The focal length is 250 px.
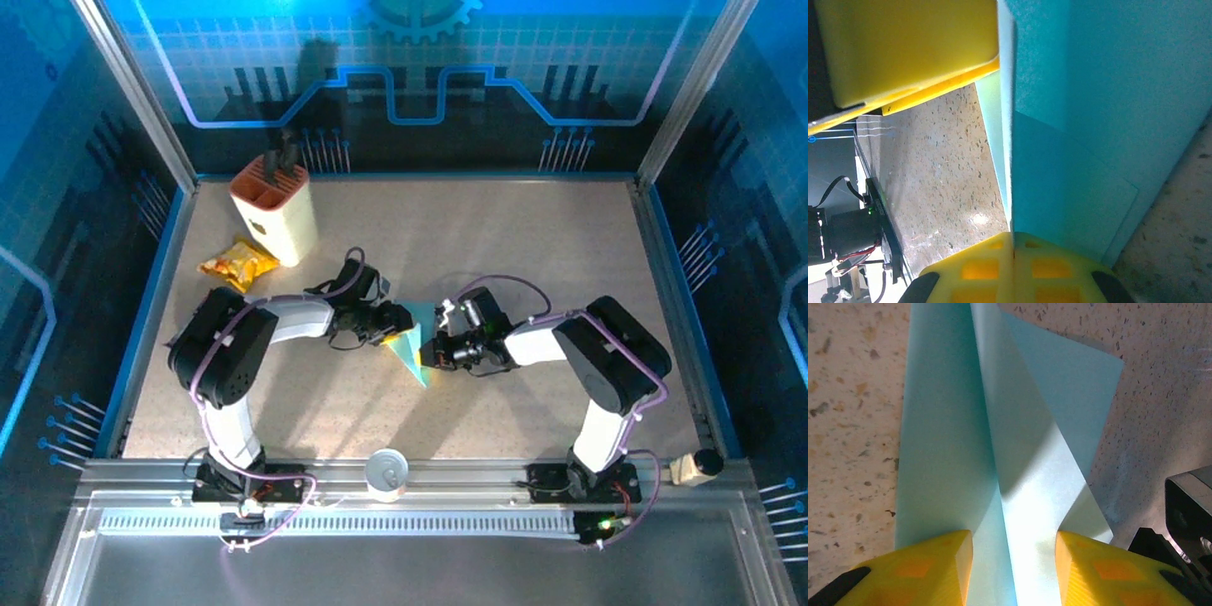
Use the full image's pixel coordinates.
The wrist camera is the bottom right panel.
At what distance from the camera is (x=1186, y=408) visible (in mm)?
240

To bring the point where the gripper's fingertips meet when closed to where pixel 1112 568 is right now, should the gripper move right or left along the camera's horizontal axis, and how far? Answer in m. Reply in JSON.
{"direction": "right", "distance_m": 0.026}

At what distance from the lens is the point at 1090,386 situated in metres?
0.119

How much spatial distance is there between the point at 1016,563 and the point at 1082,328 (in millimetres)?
108

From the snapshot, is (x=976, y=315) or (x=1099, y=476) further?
(x=1099, y=476)

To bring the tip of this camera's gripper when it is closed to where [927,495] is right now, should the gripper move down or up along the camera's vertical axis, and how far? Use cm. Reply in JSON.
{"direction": "up", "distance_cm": 2.1}

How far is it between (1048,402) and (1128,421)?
8.5cm

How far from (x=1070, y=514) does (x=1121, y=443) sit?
7.6 cm

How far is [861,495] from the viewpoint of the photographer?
0.215 ft

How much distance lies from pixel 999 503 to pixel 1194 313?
8.11 inches

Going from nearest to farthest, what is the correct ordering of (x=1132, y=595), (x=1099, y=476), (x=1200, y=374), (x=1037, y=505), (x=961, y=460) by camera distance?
(x=1132, y=595) < (x=961, y=460) < (x=1037, y=505) < (x=1099, y=476) < (x=1200, y=374)

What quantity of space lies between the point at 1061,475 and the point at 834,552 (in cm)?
8.1

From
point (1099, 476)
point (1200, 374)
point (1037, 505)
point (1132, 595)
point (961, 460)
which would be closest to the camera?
point (1132, 595)

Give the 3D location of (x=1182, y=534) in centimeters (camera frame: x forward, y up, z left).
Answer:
(12.2, -4.0, -8.6)

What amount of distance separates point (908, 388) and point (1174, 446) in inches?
10.61

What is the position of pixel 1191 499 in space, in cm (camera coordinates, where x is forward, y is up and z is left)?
(10.5, -2.0, -7.9)

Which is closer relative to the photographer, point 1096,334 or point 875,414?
point 875,414

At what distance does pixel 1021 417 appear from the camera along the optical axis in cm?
8.8

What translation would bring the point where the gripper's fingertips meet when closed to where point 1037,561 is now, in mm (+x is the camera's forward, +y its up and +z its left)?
(23, -17, -12)

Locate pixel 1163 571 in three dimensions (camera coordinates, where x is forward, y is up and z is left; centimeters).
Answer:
(6.3, -3.0, -4.0)

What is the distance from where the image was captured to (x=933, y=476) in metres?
0.077

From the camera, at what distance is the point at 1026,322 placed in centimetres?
8.5

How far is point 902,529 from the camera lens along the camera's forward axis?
2.99 inches

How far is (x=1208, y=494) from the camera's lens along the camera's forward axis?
103 millimetres

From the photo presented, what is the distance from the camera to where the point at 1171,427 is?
0.227 meters

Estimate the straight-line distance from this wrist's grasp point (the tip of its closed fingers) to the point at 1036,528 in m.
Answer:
0.018
